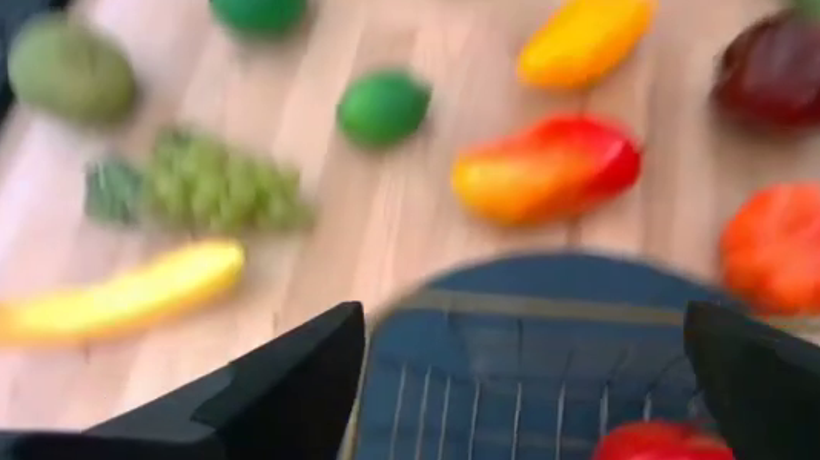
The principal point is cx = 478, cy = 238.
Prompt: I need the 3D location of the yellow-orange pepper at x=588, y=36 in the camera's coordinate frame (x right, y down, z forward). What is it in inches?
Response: (2.9, -5.4, 13.2)

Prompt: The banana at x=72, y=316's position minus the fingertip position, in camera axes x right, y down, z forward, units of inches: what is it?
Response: (-10.9, 1.3, 8.4)

